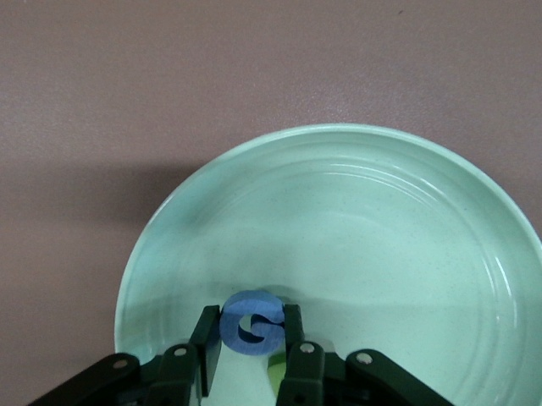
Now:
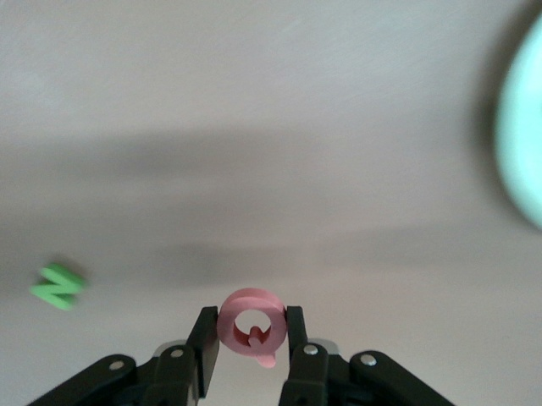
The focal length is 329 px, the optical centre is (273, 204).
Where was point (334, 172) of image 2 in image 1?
out of view
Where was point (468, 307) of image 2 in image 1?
out of view
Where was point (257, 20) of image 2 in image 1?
out of view
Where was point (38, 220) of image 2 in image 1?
out of view
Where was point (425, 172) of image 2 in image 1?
hidden
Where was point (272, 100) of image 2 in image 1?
out of view
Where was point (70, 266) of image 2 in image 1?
out of view
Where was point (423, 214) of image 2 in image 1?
out of view
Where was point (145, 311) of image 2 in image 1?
out of view
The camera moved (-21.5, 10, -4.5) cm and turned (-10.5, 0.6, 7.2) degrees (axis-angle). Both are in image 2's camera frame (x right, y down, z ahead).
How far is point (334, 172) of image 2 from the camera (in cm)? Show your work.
Same point in image 1: out of view, so can't triangulate
Depth ≈ 23.7 cm
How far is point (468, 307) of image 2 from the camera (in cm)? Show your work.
Same point in image 1: out of view, so can't triangulate
Depth ≈ 27.4 cm
